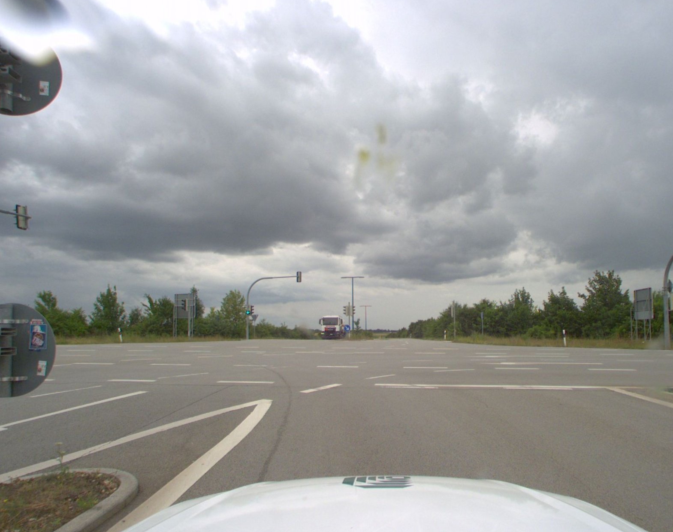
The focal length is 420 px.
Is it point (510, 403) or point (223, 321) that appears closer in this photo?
point (510, 403)

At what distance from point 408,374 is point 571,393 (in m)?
4.53

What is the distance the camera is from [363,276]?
45159 millimetres

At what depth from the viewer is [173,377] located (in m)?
11.6

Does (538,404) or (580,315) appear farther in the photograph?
(580,315)

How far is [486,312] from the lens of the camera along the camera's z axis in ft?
139

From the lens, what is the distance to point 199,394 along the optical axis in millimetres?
8610

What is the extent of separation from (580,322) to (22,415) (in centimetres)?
4070

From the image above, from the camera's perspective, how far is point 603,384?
933 centimetres

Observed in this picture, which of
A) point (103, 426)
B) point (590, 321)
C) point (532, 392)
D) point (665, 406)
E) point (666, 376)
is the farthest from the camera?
point (590, 321)

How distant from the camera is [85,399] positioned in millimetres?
8475

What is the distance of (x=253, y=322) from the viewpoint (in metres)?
46.6

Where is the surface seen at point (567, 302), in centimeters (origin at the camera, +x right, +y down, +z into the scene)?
(2243, 348, 3848)

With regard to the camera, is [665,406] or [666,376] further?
[666,376]

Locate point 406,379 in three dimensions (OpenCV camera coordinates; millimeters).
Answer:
(1877, 2966, 10660)

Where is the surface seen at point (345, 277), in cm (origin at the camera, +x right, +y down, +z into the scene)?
(115, 139, 4547)

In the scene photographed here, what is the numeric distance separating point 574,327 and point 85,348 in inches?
1530

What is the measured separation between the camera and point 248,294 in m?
41.3

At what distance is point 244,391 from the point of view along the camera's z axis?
8.98m

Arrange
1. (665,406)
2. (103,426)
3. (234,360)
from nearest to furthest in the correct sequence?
1. (103,426)
2. (665,406)
3. (234,360)

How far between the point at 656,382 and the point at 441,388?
574 cm

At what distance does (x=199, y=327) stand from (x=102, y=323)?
8323 mm

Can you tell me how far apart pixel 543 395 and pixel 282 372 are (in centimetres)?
736
